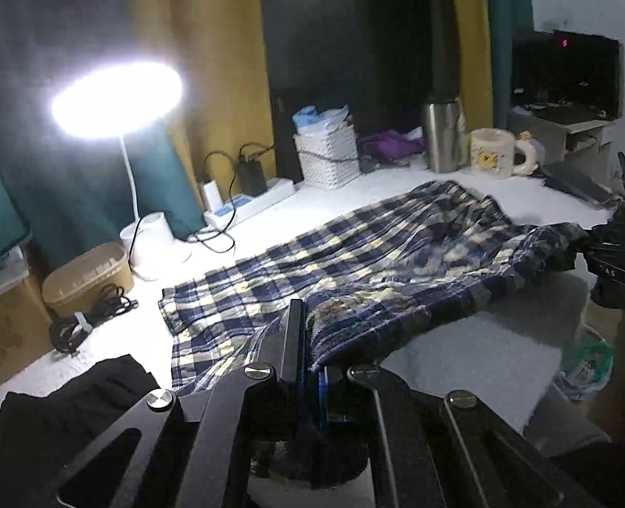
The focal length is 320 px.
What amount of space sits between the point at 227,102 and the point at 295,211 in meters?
0.245

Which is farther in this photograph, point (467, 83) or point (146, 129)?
point (467, 83)

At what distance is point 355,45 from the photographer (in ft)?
2.191

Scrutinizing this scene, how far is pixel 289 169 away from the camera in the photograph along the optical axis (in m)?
0.667

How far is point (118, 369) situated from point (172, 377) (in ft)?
0.229

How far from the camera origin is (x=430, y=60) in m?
0.782

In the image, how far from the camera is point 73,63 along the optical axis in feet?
0.922

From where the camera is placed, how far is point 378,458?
56mm

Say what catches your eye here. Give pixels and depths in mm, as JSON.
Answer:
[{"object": "flask", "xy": [441, 136], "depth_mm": 550}, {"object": "white bench", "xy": [466, 351], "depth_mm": 266}, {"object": "white basket", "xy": [327, 157], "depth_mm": 588}, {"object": "plaid pants", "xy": [354, 260], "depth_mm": 413}, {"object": "lamp", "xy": [118, 100], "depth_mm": 293}]

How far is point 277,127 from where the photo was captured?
23.79 inches

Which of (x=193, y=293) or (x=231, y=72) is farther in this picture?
(x=231, y=72)

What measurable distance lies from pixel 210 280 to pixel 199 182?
241 mm

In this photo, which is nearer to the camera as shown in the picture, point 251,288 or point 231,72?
point 251,288

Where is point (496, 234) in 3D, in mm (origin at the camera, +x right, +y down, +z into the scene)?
(225, -21, 336)

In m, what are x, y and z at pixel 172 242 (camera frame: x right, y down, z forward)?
(-0.253, -0.017, 0.529)

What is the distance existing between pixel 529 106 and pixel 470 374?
1.417 m

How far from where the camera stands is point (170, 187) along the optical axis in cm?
48.9

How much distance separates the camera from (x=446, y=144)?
1.823ft
